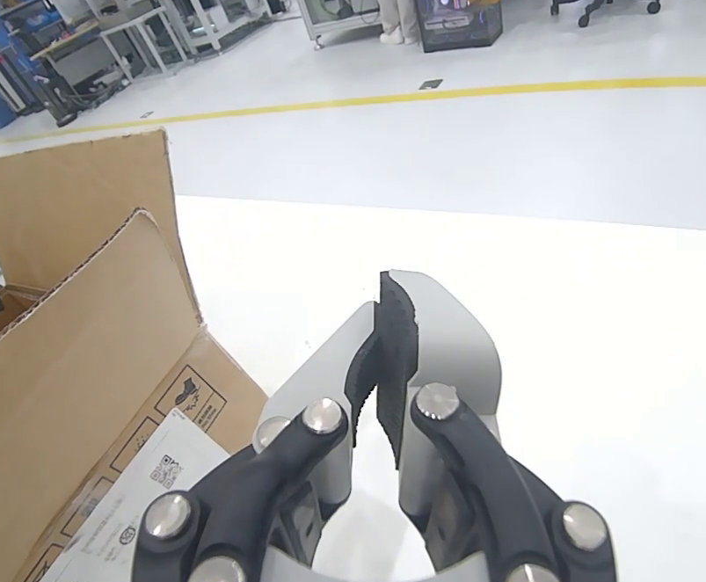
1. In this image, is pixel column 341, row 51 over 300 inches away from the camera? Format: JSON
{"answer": false}
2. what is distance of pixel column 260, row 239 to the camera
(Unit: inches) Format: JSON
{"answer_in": 26.1}
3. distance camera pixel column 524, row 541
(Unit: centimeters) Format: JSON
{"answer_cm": 5.9}
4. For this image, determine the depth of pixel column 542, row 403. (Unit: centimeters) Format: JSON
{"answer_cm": 33.0}
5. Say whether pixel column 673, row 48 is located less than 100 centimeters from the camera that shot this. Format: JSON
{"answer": false}
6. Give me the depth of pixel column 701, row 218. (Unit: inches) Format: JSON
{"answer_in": 49.2}
